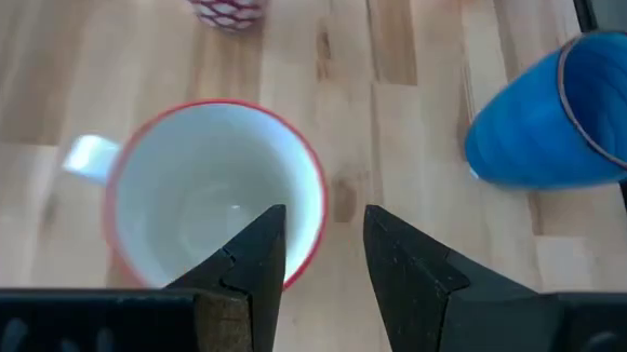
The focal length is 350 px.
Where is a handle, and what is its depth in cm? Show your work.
Location: (91, 158)
Edges: (83, 176), (99, 136)
Apparent span = sqrt((99 - 83)^2 + (176 - 136)^2) = 43 px
Actual span ≈ 1.7 cm
Depth = focal length * actual span / apparent span = 350 * 1.7 / 43 = 13.8 cm
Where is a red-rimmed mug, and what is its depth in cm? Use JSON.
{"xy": [215, 162], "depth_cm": 16.5}
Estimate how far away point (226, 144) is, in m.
0.160
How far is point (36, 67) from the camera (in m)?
0.243
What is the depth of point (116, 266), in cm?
21.7
